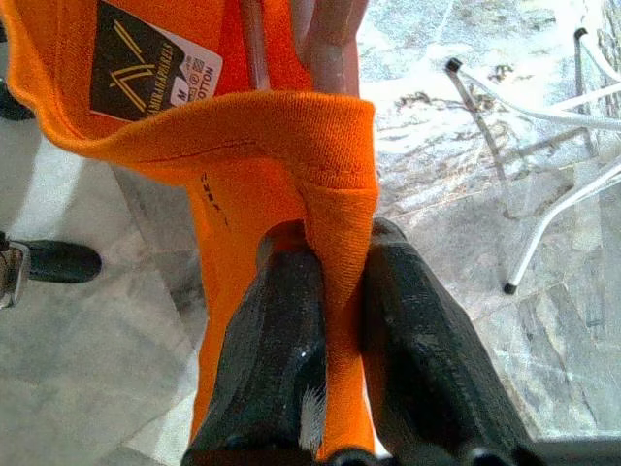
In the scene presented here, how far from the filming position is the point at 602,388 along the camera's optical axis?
42.45 inches

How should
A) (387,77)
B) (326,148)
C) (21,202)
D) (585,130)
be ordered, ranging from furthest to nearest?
(585,130) → (387,77) → (21,202) → (326,148)

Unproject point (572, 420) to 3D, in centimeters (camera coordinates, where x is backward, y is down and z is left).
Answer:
(-104.0, 50.6, -69.5)

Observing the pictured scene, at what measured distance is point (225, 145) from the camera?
0.082m

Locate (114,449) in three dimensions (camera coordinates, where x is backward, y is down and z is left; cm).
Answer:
(-69.1, 38.7, 34.3)

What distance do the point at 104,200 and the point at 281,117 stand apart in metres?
0.718

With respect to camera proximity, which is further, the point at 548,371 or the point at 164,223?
the point at 548,371

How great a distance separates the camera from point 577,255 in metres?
1.060

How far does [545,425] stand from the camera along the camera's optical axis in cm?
100.8

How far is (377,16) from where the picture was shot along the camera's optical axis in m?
0.870

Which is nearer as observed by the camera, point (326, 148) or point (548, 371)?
point (326, 148)

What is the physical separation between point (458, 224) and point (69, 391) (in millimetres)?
852

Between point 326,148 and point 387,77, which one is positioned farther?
point 387,77

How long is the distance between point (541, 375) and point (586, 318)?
0.211 meters

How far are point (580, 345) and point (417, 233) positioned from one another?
0.593 metres

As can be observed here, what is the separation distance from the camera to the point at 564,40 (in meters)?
1.062

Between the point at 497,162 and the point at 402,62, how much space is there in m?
0.343

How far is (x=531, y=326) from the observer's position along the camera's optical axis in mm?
999

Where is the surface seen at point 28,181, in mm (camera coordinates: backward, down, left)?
(-650, -79, 464)

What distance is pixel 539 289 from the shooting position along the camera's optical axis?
1011 mm

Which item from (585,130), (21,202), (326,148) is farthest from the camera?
(585,130)

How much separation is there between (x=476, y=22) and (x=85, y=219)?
3.203 feet

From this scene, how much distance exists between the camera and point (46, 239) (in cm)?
65.5
